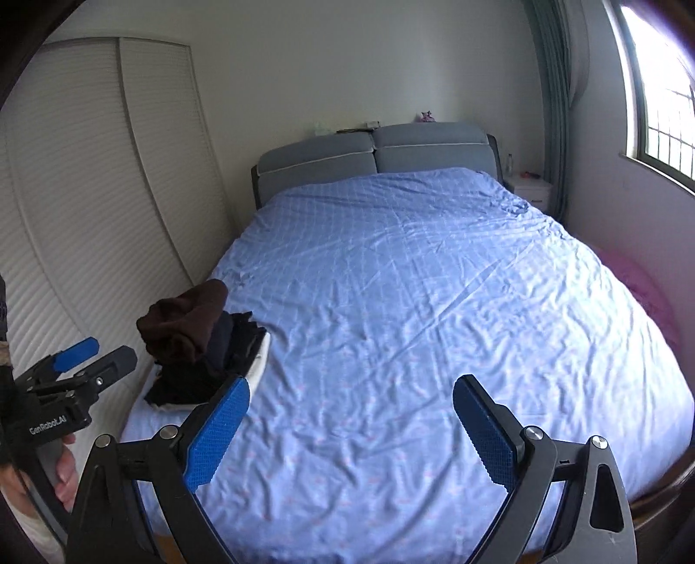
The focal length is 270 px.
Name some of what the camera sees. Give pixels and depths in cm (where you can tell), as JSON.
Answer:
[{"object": "white nightstand", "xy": [532, 191], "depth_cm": 164.6}, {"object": "white louvred wardrobe", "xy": [87, 195]}]

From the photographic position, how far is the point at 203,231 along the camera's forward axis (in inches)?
72.70

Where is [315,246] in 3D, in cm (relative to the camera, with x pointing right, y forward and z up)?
(-14.6, 110.4, 21.9)

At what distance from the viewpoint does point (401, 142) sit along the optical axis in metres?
1.623

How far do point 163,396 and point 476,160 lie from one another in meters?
2.094

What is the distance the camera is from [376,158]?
1678mm

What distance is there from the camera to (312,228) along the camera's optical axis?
1265mm

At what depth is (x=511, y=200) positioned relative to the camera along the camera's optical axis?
121.8 centimetres

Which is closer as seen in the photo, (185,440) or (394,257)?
(185,440)

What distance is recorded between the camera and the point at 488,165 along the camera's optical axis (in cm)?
155.4

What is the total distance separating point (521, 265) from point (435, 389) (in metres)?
0.555

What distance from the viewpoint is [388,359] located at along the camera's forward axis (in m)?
0.596

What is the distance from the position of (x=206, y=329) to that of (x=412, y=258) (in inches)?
26.67

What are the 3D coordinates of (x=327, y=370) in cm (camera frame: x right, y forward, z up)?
(-5.2, 60.3, -16.6)

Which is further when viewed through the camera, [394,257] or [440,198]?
[440,198]

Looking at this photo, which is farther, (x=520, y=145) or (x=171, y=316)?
(x=520, y=145)

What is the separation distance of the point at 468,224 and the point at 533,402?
821 millimetres

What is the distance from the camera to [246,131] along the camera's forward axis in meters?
1.811
